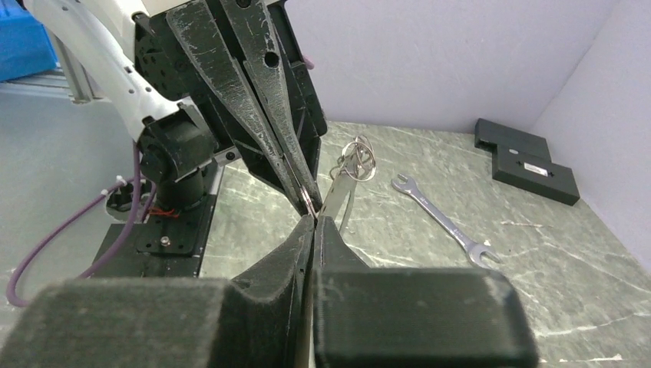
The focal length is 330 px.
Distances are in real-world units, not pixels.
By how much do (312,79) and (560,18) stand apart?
50.8cm

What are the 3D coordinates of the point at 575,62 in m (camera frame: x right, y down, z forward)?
(0.536, -0.264, 0.724)

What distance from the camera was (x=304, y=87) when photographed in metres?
0.212

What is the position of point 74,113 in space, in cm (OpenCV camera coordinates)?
(-48.1, -12.9, 61.7)

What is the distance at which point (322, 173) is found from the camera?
605 millimetres

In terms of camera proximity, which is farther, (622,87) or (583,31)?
(583,31)

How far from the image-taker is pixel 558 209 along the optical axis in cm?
63.3

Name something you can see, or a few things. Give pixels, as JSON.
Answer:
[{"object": "thin silvery wire keyring", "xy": [307, 198]}]

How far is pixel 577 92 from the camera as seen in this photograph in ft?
2.342

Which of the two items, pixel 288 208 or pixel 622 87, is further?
pixel 622 87

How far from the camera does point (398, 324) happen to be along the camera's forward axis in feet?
0.103

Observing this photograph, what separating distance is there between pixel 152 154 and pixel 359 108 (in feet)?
1.564

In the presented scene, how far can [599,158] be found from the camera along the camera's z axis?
2.144 ft

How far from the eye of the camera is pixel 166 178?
0.413 meters

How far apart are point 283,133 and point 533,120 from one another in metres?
0.855

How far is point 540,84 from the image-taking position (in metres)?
0.756

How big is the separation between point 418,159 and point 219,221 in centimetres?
40.6

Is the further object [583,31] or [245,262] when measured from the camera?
[583,31]
